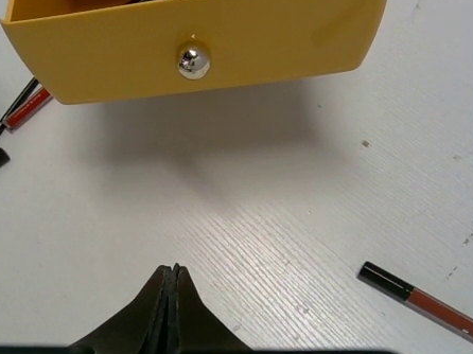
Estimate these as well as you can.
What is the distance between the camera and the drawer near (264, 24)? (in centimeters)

24.2 centimeters.

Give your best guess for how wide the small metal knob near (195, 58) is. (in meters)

0.019 meters.

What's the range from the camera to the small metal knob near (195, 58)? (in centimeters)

25.1 centimeters.

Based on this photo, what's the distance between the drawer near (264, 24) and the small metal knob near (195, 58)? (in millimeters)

44 millimeters.

